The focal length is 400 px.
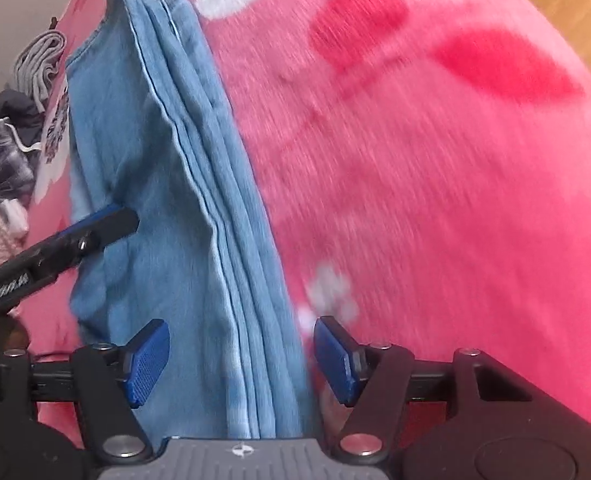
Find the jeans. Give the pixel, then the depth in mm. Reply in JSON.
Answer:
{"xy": [159, 184], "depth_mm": 235}

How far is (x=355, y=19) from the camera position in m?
0.16

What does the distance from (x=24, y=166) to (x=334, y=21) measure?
0.65m

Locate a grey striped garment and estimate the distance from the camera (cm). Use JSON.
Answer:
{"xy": [39, 65], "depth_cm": 65.7}

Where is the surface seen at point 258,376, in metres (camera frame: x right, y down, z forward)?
(-0.013, 0.053, 0.153)

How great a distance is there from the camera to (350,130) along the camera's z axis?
161mm

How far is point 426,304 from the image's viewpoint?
0.13 meters

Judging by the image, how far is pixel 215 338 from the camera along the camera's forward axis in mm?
176

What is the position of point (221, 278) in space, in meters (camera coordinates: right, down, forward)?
(-0.031, 0.016, 0.171)

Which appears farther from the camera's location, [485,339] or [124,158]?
[124,158]

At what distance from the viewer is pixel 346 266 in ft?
0.51

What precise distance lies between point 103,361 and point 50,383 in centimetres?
1.4

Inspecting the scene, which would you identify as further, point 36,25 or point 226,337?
point 36,25

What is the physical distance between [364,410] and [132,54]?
0.28m

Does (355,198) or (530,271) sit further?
(355,198)

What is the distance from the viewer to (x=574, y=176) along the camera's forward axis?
0.356 ft

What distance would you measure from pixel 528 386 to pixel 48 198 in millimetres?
617

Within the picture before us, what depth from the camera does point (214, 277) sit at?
174mm

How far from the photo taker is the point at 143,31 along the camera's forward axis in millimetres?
245
